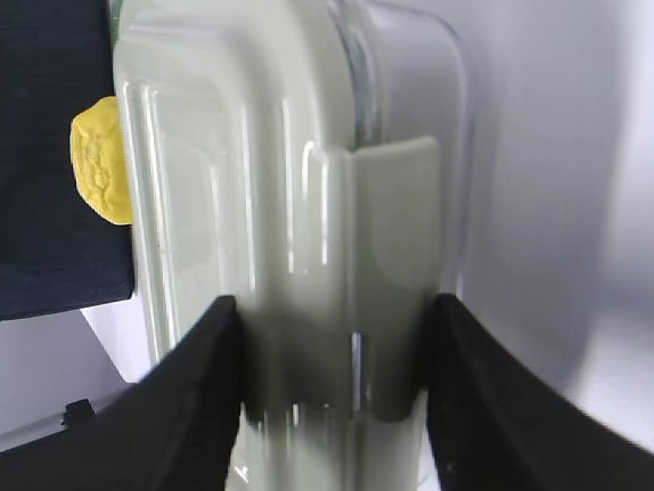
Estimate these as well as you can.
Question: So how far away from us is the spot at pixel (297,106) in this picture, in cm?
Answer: 9.1 centimeters

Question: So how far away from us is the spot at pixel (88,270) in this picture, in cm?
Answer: 39.4 centimeters

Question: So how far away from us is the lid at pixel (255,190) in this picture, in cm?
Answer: 9.7 centimeters

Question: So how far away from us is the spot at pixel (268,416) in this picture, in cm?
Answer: 11.1 centimeters

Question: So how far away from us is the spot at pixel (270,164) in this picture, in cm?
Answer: 9.6 centimeters

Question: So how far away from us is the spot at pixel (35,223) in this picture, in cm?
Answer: 35.8 centimeters

